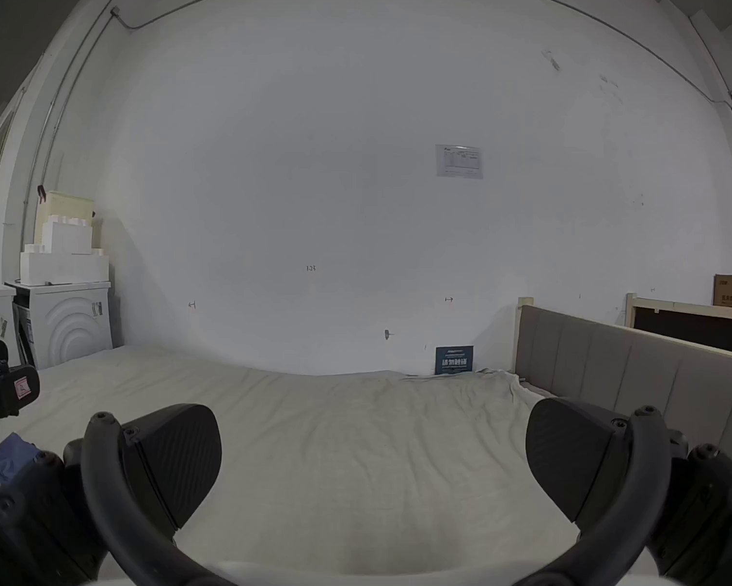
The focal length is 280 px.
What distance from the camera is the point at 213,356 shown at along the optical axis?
124.7 cm

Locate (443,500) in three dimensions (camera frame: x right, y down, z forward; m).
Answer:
(0.147, 0.419, 0.441)

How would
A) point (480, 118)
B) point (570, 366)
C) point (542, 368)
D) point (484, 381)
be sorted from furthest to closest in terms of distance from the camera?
point (480, 118) → point (484, 381) → point (542, 368) → point (570, 366)

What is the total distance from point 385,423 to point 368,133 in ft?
3.898

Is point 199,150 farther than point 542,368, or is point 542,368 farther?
point 199,150

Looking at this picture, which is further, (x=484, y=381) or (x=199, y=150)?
(x=199, y=150)

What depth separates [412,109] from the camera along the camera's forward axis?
3.667ft

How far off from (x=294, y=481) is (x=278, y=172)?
1.202 metres

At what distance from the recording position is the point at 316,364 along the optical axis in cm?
122.4

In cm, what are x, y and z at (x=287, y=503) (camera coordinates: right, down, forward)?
(-15.6, 41.7, 43.0)

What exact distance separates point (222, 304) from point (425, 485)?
115.2 centimetres

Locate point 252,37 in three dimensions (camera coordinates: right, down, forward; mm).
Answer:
(-728, -1533, 1096)

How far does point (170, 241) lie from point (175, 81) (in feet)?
3.587

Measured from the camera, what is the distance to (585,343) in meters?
0.623

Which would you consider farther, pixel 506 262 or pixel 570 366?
pixel 506 262

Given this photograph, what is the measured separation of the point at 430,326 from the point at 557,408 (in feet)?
3.775

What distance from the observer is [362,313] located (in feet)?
3.948

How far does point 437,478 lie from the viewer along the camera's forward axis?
510mm

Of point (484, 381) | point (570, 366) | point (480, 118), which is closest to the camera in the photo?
point (570, 366)

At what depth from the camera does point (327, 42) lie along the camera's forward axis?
109.0 cm

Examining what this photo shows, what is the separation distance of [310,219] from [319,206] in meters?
0.071

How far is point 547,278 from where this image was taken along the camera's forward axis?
45.40 inches

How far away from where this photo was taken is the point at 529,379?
0.924 metres
